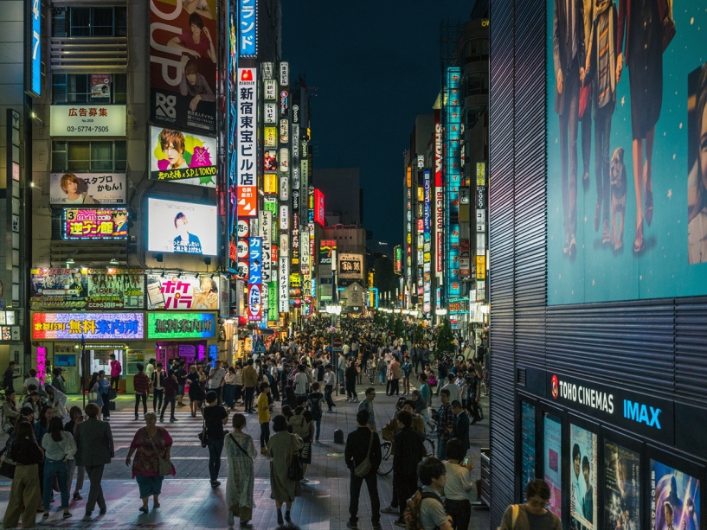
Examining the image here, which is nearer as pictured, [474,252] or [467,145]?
[474,252]

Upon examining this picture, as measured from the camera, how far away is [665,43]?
18.9 feet

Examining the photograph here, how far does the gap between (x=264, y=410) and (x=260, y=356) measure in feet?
47.8

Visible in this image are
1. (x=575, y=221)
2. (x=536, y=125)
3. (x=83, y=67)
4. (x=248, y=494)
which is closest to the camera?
(x=575, y=221)

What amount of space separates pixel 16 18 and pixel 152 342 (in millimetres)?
15084

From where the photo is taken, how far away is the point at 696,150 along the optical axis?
522 cm

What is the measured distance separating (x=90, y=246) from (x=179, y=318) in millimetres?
5062

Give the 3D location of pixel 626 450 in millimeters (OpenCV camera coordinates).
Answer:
(2183, 1483, 6736)

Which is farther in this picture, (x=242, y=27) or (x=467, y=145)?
(x=467, y=145)

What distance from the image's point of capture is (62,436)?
1284 centimetres

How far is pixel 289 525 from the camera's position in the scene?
487 inches

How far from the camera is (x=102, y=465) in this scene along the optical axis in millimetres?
13126

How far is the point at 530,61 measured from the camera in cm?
1051

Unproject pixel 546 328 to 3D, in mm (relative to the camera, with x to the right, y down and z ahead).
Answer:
(2142, 701, 9329)

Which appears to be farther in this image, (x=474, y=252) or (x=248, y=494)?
(x=474, y=252)

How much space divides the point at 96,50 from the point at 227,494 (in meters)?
30.0

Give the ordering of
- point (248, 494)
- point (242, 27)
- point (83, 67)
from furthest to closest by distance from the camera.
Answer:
point (242, 27) > point (83, 67) > point (248, 494)

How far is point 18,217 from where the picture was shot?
118 ft

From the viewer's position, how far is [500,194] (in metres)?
12.6

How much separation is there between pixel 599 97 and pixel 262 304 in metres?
45.5

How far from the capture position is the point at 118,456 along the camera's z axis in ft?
62.5

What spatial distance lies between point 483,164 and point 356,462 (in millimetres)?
47171

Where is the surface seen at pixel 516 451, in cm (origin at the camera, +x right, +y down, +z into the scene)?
(205, 236, 1061)
